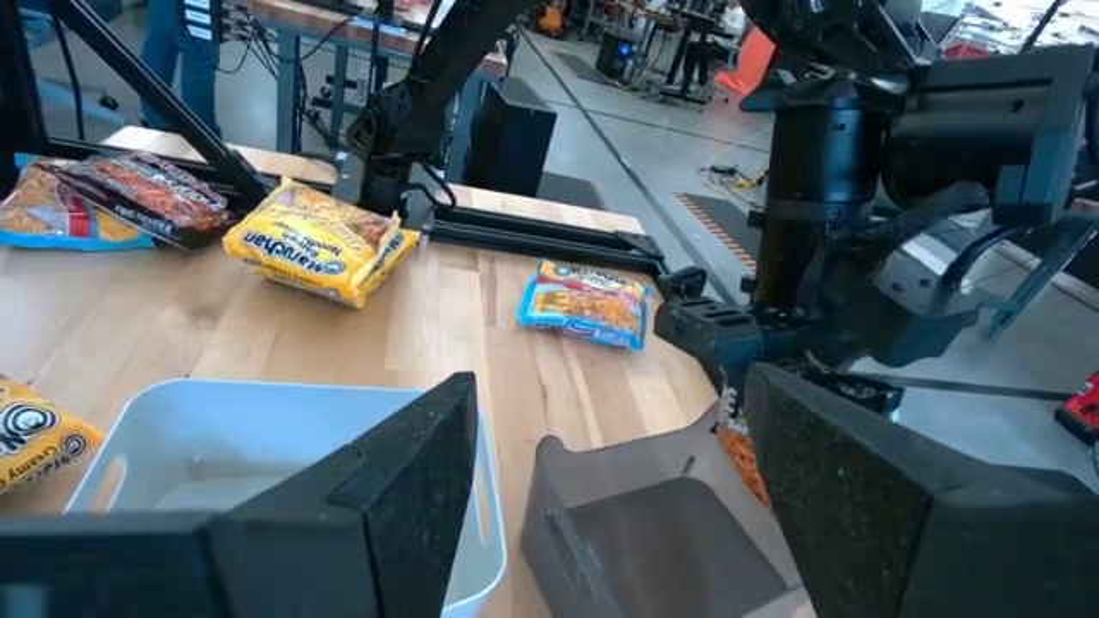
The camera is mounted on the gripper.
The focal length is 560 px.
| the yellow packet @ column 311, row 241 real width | 12.7 centimeters. |
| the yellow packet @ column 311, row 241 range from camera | 50.9 centimeters. |
